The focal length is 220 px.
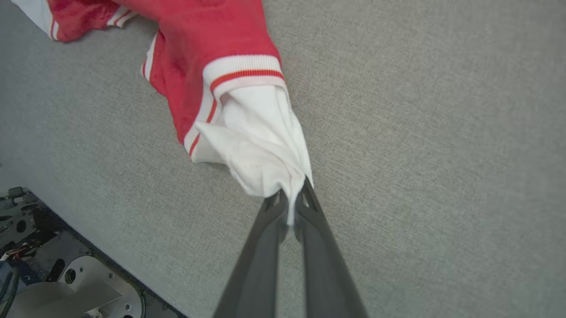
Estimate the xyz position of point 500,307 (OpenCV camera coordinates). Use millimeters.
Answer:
(151, 103, 142)

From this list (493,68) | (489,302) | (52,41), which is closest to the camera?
(489,302)

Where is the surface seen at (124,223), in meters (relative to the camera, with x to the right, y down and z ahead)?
(-0.136, 0.057, 0.185)

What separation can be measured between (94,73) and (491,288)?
370mm

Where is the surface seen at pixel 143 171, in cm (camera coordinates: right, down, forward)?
(-11.8, 1.2, 18.5)

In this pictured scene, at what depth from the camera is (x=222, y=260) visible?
0.170 m

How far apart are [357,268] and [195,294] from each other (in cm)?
12.8

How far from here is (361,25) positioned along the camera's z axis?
18.1 centimetres

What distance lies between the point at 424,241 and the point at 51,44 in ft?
1.286

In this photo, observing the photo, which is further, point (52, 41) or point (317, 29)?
point (52, 41)

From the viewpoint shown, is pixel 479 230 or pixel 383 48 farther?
pixel 383 48

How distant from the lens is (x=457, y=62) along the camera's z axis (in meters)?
0.170

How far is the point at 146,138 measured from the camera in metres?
0.187

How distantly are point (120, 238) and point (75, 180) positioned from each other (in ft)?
0.236

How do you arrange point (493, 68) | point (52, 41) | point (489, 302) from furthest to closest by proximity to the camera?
point (52, 41) → point (493, 68) → point (489, 302)

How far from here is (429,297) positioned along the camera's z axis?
0.148 meters

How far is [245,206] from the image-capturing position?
0.561ft

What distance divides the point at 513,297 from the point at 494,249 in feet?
0.115

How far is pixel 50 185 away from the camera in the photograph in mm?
200

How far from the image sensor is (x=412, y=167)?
16.0 cm

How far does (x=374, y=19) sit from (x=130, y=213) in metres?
0.265

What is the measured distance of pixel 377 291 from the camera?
153 mm

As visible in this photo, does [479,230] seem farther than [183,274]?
No
